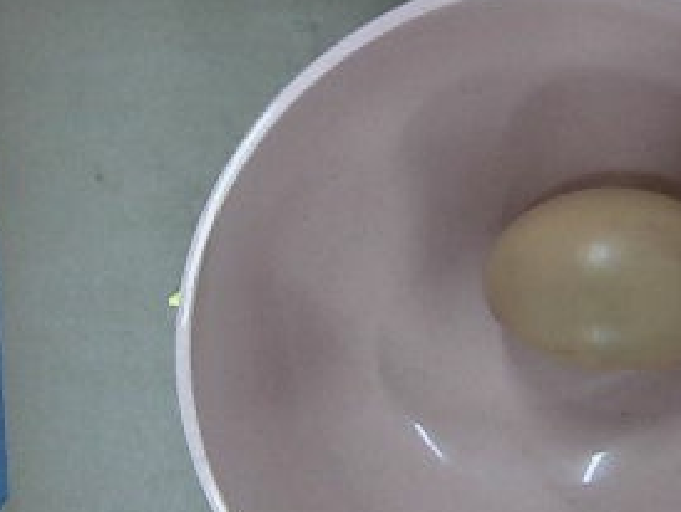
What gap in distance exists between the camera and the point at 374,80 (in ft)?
0.76

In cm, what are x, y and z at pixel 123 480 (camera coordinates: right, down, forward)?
(-5.5, 5.8, 30.6)

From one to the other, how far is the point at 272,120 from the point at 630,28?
0.07 meters

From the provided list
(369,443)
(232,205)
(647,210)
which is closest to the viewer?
(232,205)

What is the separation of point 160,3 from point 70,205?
0.177 ft

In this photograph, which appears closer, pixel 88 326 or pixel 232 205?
pixel 232 205

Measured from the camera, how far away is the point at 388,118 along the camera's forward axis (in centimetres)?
24.8

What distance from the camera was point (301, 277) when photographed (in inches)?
10.13

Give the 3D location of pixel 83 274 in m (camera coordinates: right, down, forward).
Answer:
(-0.063, 0.005, 0.296)

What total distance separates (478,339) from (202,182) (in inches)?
3.04

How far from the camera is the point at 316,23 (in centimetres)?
27.7

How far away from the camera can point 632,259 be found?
242 mm

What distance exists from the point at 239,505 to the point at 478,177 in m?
0.09

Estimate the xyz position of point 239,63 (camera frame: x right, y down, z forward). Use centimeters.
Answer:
(-2.4, -4.6, 28.1)

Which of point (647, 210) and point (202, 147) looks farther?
point (202, 147)

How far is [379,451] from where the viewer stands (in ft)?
0.88

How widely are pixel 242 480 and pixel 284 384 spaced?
28mm

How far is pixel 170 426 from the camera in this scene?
0.30m

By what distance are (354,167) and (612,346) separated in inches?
2.71

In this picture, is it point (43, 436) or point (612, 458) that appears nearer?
point (612, 458)

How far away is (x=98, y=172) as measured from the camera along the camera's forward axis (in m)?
0.29

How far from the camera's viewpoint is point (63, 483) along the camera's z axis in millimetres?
308

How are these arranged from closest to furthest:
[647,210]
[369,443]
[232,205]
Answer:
1. [232,205]
2. [647,210]
3. [369,443]
